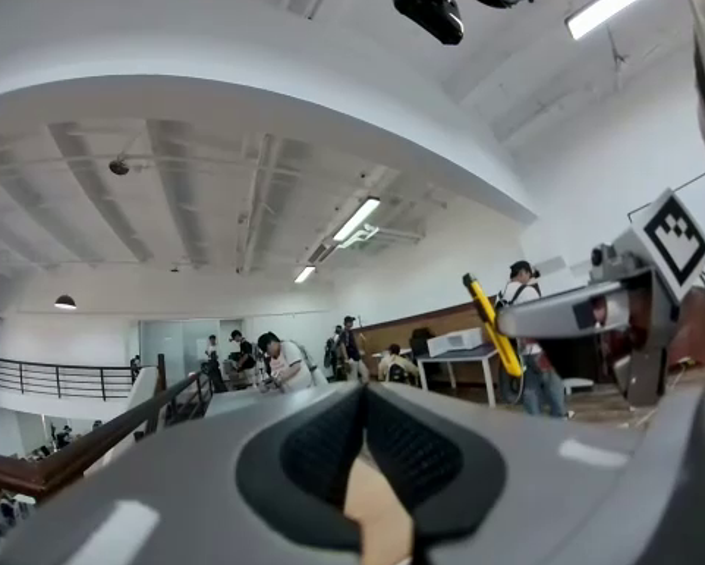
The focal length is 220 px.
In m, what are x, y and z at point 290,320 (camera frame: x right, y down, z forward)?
(-1.787, 1.115, 6.310)

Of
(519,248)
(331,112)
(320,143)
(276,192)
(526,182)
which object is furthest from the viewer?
(276,192)

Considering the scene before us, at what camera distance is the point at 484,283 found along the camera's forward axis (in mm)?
3169

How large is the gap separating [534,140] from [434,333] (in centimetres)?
356.3

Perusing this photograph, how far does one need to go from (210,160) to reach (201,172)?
80.2 centimetres

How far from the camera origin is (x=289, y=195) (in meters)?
3.36

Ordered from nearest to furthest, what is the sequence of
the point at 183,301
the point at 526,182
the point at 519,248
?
1. the point at 526,182
2. the point at 519,248
3. the point at 183,301

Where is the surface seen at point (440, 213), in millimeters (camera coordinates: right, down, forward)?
(1610, -1261, 3782)

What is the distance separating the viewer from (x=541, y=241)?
222.7cm

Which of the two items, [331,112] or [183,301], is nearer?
[331,112]

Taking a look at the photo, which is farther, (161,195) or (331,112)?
(161,195)

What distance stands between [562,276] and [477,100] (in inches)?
90.87

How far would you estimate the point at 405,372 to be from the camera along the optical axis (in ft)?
11.13

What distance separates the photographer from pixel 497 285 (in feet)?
9.81

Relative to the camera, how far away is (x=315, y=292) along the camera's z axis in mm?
6734

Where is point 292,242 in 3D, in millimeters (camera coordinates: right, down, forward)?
(-1371, -897, 4919)

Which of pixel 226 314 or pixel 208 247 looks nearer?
pixel 208 247

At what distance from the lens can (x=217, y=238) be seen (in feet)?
14.28

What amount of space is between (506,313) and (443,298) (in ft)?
13.03

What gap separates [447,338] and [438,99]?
10.405ft

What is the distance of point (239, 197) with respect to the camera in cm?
326.8

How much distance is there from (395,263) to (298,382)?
331.8 cm

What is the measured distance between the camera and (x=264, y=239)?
4.62 meters
